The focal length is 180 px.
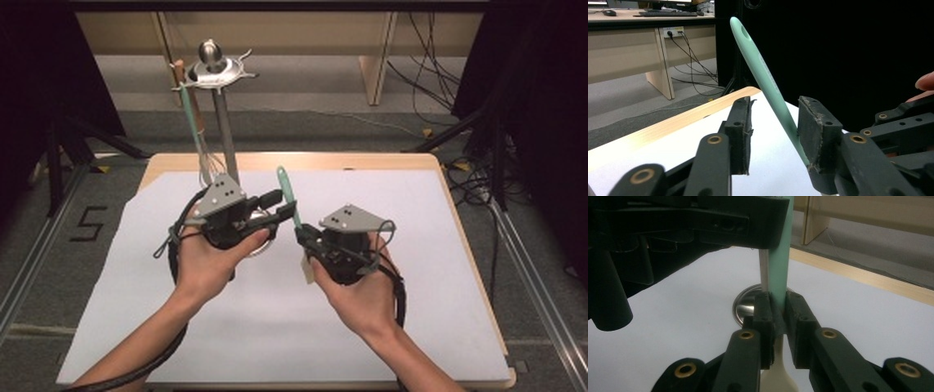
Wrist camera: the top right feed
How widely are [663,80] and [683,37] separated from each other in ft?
1.532

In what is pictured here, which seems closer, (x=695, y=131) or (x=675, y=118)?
(x=695, y=131)

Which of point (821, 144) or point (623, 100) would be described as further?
point (623, 100)

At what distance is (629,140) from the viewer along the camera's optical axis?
0.421m

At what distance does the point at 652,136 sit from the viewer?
1.434ft

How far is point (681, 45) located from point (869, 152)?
5.824 ft

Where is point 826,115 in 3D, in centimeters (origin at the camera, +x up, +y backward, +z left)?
(-0.8, -8.5, -3.1)

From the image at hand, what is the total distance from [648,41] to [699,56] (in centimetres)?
46.3

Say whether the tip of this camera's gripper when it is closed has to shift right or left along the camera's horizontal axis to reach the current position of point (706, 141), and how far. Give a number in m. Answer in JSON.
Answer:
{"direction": "left", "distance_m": 0.031}

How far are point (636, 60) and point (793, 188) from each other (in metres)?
1.580

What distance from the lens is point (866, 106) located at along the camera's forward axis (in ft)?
3.423

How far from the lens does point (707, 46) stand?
70.29 inches

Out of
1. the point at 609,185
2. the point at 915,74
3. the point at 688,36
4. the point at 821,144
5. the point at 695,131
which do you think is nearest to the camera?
the point at 821,144

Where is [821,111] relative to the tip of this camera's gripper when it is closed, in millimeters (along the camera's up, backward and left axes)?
(-5, 23, -20)

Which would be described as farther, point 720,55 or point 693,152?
point 720,55

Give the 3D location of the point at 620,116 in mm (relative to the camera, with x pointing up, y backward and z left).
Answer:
(-154, -1492, 1188)

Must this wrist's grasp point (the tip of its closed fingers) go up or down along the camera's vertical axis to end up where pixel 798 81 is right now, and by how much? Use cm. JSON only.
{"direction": "up", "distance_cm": 12.0}

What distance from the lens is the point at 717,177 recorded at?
5.2 centimetres

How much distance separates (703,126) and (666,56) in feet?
4.433

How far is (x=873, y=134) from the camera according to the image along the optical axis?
132 millimetres

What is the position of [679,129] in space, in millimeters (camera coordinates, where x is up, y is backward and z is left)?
(-82, -467, 216)

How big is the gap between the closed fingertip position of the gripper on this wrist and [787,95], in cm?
130.4

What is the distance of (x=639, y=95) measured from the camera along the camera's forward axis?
1.786 m

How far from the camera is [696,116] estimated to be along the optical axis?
1.712ft

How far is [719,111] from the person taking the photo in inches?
20.70

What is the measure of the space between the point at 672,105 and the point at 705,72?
2.530ft

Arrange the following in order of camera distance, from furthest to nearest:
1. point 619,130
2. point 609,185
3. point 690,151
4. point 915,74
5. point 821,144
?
point 619,130 > point 915,74 > point 690,151 > point 609,185 > point 821,144
